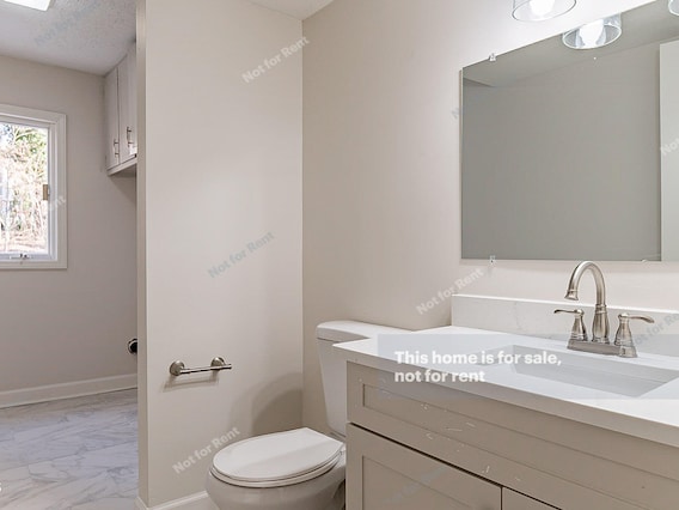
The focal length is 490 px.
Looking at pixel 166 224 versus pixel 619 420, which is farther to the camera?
pixel 166 224

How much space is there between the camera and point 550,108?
1.46 meters

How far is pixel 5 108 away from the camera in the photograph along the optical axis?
3.43 m

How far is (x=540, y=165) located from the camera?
1.48 meters

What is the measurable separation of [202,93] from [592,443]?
6.30ft

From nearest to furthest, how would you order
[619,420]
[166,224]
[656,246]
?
[619,420] → [656,246] → [166,224]

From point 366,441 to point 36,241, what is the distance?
340cm

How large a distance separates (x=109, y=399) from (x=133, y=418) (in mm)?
568

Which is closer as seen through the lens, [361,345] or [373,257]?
[361,345]

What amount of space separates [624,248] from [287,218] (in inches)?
59.0

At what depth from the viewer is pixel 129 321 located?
398 centimetres

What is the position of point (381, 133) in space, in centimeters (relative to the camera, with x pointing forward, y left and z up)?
(199, -17, 49)

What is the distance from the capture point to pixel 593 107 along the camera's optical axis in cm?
136

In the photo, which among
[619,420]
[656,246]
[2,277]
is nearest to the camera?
[619,420]

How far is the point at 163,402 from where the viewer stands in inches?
78.7

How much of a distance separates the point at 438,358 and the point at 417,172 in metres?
0.88

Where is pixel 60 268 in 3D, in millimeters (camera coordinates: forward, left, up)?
(3671, 2064, -102)

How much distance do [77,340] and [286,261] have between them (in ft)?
7.53

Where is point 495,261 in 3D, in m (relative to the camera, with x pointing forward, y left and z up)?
(1.59, -0.51, -0.02)

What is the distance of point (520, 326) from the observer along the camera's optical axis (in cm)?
146

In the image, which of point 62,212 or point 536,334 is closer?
point 536,334

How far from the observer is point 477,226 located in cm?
164

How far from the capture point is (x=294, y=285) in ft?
7.95
